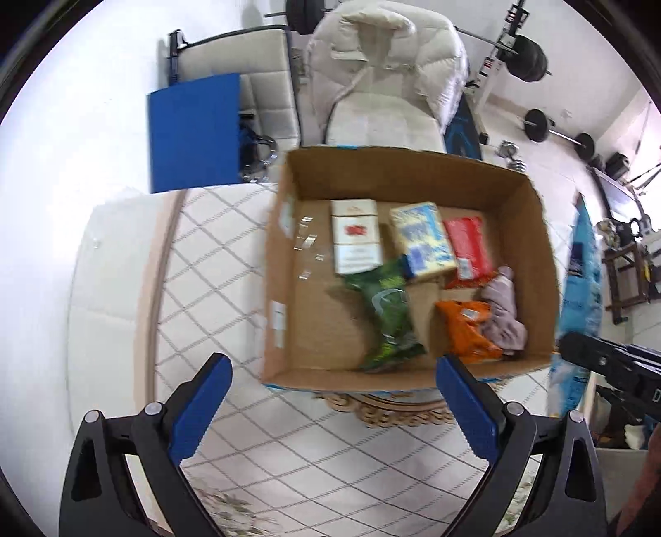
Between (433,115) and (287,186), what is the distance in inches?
33.91

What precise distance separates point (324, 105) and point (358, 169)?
803mm

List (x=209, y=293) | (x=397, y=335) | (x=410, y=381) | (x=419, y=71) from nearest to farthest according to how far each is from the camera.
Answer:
(x=410, y=381), (x=397, y=335), (x=209, y=293), (x=419, y=71)

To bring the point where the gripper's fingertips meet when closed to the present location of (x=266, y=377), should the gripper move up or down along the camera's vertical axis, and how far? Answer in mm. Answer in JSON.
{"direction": "down", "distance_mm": 54}

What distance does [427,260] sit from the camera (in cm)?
29.1

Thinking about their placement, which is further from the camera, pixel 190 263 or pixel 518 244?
pixel 190 263

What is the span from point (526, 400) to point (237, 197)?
57.8 centimetres

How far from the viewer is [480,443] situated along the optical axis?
6.3cm

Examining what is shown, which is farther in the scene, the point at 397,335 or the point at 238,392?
the point at 238,392

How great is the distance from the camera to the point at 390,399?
300 millimetres

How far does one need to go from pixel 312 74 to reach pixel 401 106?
0.376m

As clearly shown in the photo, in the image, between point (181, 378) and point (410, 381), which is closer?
point (410, 381)

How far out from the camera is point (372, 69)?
2.306 ft

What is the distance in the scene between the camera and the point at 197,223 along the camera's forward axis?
366mm

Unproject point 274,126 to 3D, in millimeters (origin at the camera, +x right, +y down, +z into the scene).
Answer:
(-193, -511, 719)

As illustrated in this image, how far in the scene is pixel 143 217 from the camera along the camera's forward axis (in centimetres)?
37.4

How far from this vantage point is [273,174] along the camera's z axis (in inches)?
28.79

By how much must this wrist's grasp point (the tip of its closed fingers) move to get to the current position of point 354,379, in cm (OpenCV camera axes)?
(2.3, 6.7, 11.4)

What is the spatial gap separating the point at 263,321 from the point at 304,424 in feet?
0.568

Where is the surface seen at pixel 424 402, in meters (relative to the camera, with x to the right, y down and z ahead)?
(0.124, 0.165, 0.297)

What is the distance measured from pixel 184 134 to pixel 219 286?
0.547m

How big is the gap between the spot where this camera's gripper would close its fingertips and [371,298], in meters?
0.157

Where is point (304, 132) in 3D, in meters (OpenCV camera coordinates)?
(-0.108, -0.566, 0.854)

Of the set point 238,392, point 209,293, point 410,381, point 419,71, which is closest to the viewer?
point 410,381

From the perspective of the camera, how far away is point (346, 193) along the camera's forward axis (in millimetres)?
342

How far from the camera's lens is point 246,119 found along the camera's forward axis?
679 millimetres

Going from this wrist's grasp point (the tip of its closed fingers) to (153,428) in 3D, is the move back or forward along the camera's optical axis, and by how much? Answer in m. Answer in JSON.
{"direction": "back", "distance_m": 0.076}
